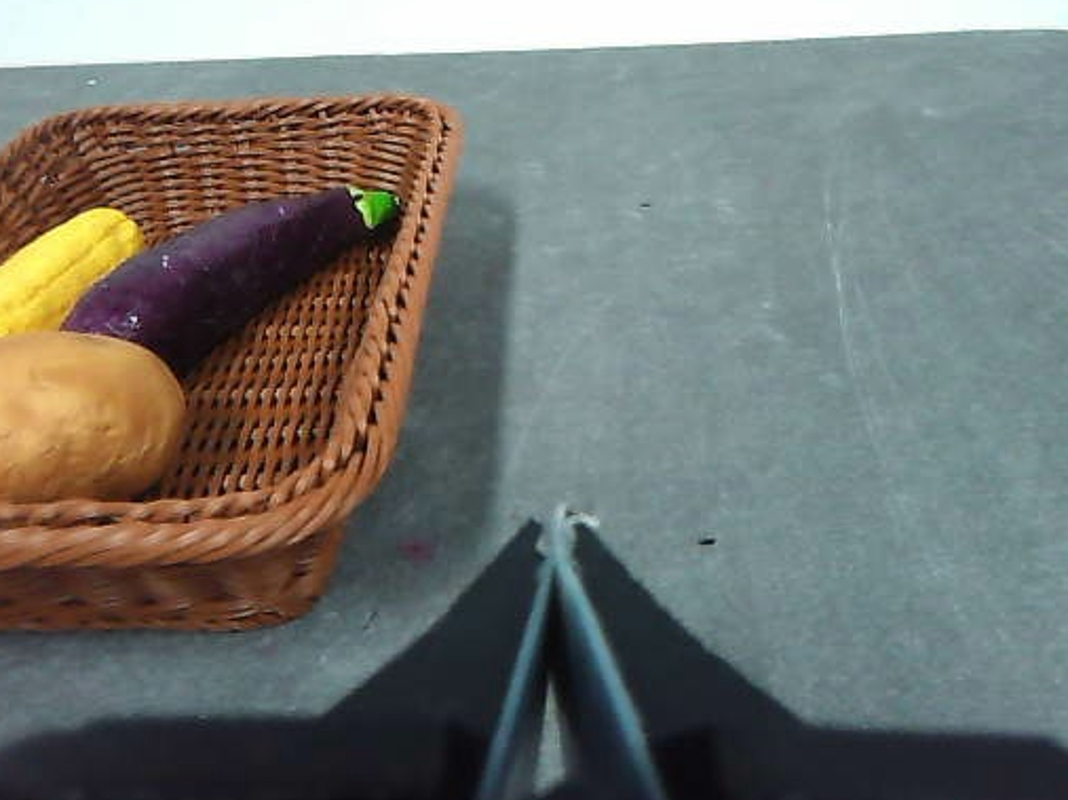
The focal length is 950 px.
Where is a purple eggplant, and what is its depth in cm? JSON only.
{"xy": [184, 294], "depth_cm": 33.2}
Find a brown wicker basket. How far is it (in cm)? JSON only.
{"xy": [298, 402], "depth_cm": 33.8}
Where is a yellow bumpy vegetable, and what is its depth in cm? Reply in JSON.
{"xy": [30, 294], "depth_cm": 32.3}
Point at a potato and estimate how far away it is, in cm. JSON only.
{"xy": [34, 416], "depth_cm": 25.1}
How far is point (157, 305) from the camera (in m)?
0.32
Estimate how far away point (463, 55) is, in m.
0.71
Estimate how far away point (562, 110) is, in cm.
60.8
